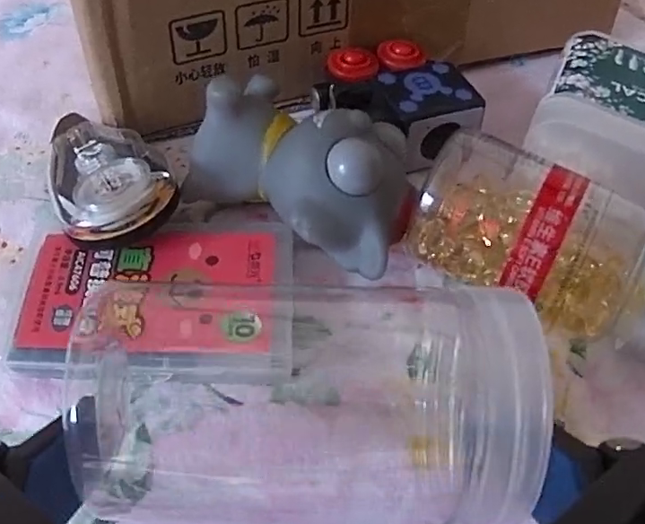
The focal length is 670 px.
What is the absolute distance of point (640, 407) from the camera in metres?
0.188

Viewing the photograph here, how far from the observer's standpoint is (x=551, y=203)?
180mm

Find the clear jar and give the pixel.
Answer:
[314, 410]

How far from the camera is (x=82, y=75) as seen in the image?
283mm

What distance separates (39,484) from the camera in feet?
0.344

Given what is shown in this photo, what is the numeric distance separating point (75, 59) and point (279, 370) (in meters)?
0.231

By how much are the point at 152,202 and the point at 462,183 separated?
93 millimetres

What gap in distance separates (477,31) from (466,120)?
0.065 m

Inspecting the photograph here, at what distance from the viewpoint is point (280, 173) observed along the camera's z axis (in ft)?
0.647

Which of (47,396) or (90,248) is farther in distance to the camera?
(90,248)

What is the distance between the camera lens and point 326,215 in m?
0.191

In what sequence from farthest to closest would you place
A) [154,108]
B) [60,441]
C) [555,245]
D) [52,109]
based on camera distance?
[52,109] → [154,108] → [555,245] → [60,441]

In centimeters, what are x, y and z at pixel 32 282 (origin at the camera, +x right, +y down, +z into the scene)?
(-9.1, 0.7, 19.7)

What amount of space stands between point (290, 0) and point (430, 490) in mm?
178

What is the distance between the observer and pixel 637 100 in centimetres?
21.6

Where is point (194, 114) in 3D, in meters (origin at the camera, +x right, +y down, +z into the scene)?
(-0.049, -0.057, 0.251)

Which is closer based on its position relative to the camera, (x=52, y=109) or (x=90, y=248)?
(x=90, y=248)

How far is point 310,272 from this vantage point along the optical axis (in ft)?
0.701
